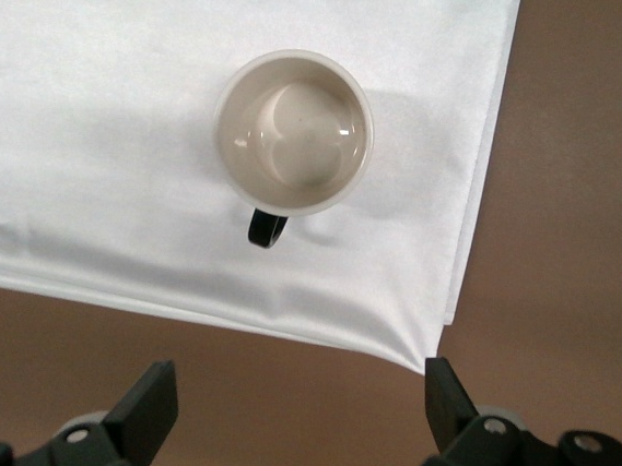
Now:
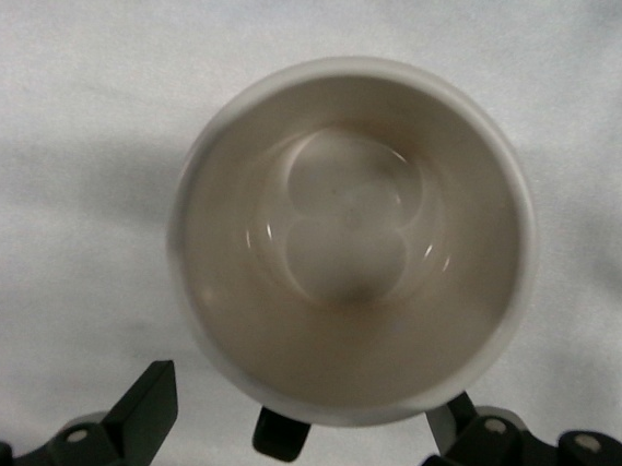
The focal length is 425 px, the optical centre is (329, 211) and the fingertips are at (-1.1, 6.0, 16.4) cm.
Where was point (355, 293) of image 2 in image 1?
[311, 180]
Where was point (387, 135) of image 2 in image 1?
[327, 88]
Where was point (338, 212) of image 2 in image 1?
[302, 133]
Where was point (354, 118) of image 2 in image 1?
[309, 77]
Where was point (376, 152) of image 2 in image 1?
[324, 96]
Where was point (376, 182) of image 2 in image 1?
[324, 115]
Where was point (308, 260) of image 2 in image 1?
[285, 161]
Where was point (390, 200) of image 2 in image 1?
[333, 125]
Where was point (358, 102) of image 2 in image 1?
[307, 69]
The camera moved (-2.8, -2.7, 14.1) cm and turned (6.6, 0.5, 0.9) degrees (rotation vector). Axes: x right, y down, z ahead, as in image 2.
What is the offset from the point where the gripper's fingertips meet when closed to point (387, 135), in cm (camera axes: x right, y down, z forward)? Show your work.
Match in image 1: (327, 88)
Lens distortion: small
Without the rotation = (327, 88) rotated by (-6.6, -0.5, -0.9) degrees = (322, 140)
Disparity in x = 322 - 387 = -65 px
Pixels from centre = 322 - 329 = -7 px
Depth = (focal length × move right - pixels from centre × move ahead) / disparity = (425 × (-2.8) - (-7) × 14.1) / (-65) = (-1190 - (-98.7)) / (-65) = -1091.3 / (-65) = 16.8 cm
Right of the camera = (x - centre x) × depth / focal length = (387 - 329) × 16.8 / 425 = 2.3 cm
Down from the camera = (y - centre y) × depth / focal length = (135 - 211) × 16.8 / 425 = -3.0 cm
Offset = (right, down, depth) - fingertips = (2.3, -3.0, 16.8) - (-1.1, 6.0, 16.4) = (3.4, -9.0, 0.4) cm
Is that point where the fingertips would close? no
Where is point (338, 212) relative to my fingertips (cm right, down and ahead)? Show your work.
Match in image 1: (302, 133)
Lens distortion: small
Without the rotation = (302, 133) rotated by (-6.6, -0.5, -0.9) degrees = (298, 183)
Disparity in x = 298 - 338 = -40 px
Pixels from centre = 298 - 329 = -31 px
Depth = (focal length × move right - pixels from centre × move ahead) / disparity = (425 × (-2.8) - (-31) × 14.1) / (-40) = (-1190 - (-437.1)) / (-40) = -752.9 / (-40) = 18.8 cm
Right of the camera = (x - centre x) × depth / focal length = (338 - 329) × 18.8 / 425 = 0.4 cm
Down from the camera = (y - centre y) × depth / focal length = (212 - 211) × 18.8 / 425 = 0.0 cm
Offset = (right, down, depth) - fingertips = (0.4, 0.0, 18.8) - (-1.1, 6.0, 16.4) = (1.5, -6.0, 2.4) cm
Is that point where the fingertips would close? no
